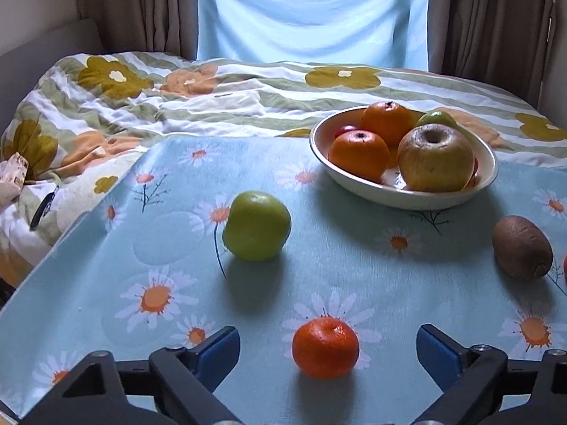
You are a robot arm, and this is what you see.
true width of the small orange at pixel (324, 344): 38 millimeters.
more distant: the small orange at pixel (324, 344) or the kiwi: The kiwi.
